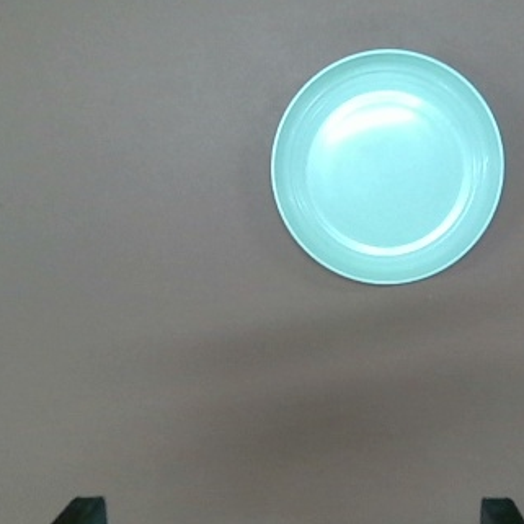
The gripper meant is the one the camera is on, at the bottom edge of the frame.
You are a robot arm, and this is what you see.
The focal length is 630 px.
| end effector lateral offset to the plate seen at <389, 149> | 57 millimeters right |
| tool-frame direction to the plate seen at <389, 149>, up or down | up |
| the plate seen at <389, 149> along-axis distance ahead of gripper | 402 millimeters |
